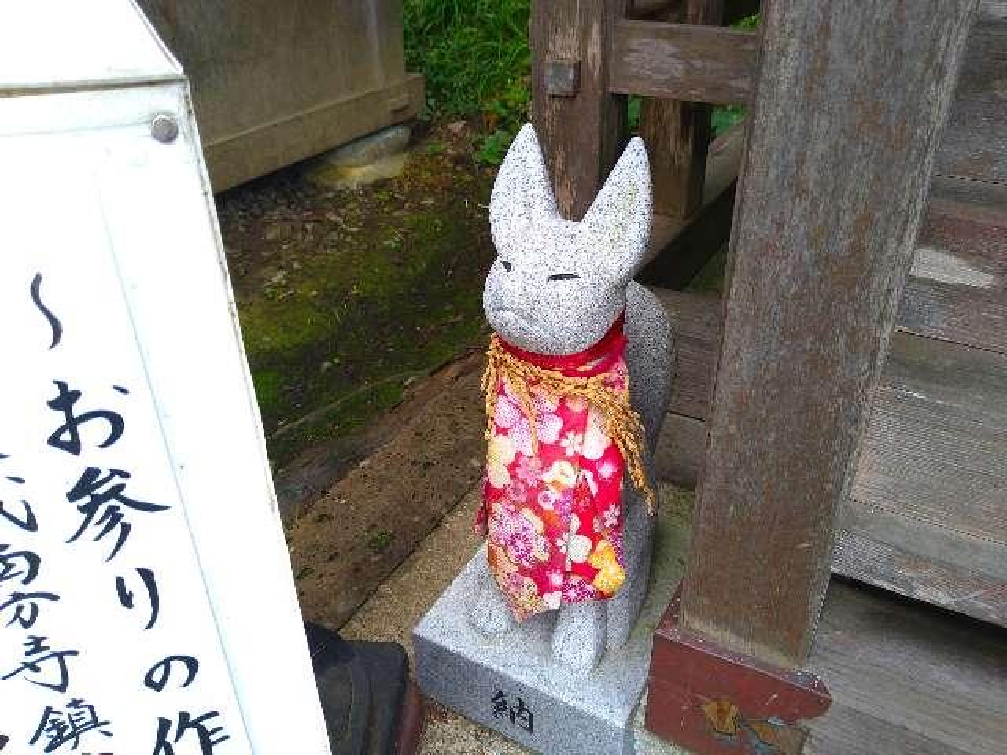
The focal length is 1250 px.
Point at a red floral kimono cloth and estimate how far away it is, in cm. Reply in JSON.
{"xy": [559, 474], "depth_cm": 106.4}
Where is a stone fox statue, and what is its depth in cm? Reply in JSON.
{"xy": [568, 408], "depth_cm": 105.4}
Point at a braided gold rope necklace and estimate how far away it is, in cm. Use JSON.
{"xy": [568, 387], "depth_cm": 104.2}
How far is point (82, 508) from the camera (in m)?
0.808
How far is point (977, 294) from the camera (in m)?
0.876
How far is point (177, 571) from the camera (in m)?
0.852
